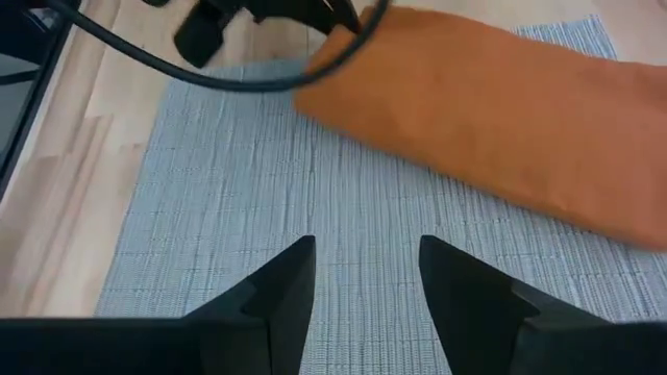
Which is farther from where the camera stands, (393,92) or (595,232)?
(393,92)

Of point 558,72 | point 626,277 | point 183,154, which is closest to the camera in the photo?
point 626,277

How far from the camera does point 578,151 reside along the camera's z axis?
193 mm

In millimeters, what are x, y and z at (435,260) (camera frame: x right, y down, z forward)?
(27, 19, 91)

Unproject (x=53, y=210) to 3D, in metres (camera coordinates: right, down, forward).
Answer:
(-0.218, 0.017, 0.258)

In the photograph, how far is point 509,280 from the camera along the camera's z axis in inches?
2.88

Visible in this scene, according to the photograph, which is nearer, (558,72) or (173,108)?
(558,72)

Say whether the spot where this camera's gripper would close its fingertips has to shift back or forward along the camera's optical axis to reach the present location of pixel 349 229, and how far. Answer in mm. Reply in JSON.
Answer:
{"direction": "forward", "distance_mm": 105}

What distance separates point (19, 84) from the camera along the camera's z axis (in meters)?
0.335

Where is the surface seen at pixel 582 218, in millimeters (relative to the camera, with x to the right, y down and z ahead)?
(136, 16, 184)

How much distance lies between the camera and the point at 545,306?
62 millimetres

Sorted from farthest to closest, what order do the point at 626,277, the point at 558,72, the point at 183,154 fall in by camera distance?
the point at 183,154 > the point at 558,72 > the point at 626,277

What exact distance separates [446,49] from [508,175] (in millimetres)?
107

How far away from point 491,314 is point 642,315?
167 millimetres

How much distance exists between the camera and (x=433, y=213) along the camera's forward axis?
0.691 feet

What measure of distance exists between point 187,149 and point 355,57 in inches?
5.85

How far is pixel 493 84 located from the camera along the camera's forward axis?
0.727ft

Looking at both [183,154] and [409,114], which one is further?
[183,154]

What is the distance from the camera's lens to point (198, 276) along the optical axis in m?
0.216

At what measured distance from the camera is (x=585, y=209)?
0.602 feet

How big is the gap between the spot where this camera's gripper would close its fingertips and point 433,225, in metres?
0.109

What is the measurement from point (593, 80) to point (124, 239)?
0.336m

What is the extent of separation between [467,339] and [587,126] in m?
0.187

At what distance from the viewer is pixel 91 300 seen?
22.0cm

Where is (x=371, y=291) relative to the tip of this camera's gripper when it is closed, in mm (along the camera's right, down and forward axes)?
(11, 41, 86)

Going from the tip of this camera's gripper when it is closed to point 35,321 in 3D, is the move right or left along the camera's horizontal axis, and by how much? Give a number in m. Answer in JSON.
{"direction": "left", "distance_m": 0.041}

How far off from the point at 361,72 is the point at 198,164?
0.140 metres
